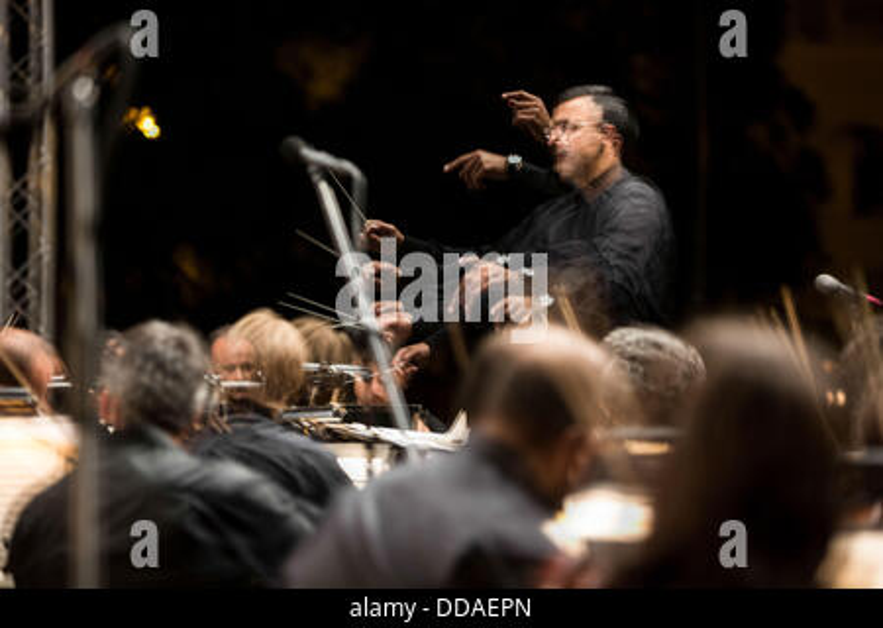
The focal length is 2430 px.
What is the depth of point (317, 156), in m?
5.86
